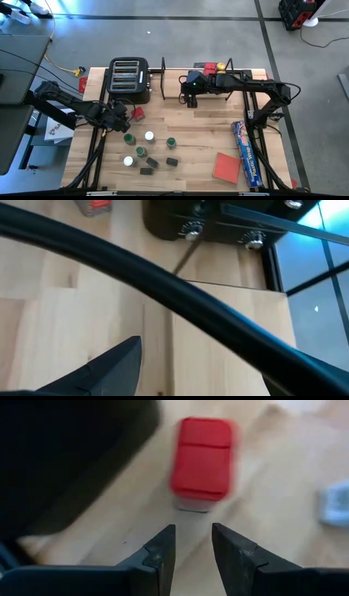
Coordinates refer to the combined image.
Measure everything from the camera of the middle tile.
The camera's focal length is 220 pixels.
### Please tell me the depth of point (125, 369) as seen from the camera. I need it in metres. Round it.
0.08

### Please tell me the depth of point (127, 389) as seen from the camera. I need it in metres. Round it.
0.08

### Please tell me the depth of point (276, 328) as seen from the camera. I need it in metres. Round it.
0.33

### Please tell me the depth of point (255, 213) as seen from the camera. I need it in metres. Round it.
0.19

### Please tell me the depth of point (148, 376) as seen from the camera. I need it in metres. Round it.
0.30

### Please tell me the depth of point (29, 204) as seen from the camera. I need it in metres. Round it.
0.32

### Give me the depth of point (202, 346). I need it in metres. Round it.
0.28

